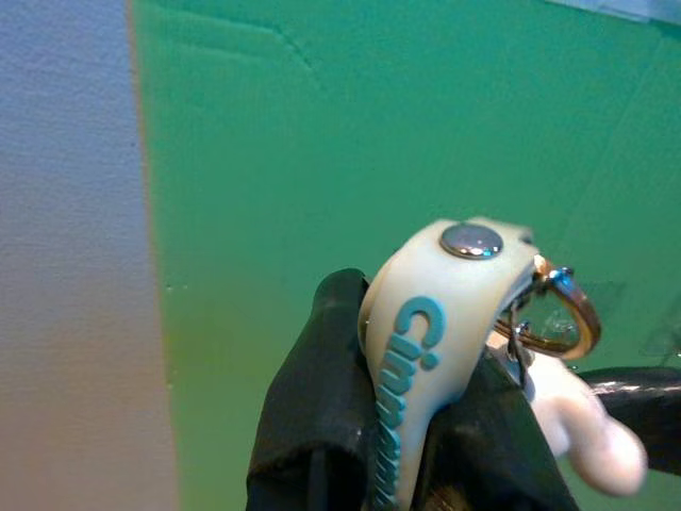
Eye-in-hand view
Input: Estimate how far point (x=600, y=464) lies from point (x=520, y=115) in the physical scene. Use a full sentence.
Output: The estimated distance from point (x=600, y=464) to point (x=520, y=115) is 13.1 centimetres.
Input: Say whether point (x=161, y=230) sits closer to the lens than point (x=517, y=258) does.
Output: Nope
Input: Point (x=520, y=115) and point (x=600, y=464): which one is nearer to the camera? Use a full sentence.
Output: Comparing point (x=520, y=115) with point (x=600, y=464), the nearer to the camera is point (x=600, y=464).
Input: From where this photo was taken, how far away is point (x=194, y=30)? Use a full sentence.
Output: In camera coordinates, point (x=194, y=30) has a depth of 13.8 centimetres.
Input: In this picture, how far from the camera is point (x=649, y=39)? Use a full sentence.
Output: The camera sees point (x=649, y=39) at a depth of 16.8 centimetres.
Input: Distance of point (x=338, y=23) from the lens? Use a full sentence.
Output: Point (x=338, y=23) sits 14.5 centimetres from the camera.
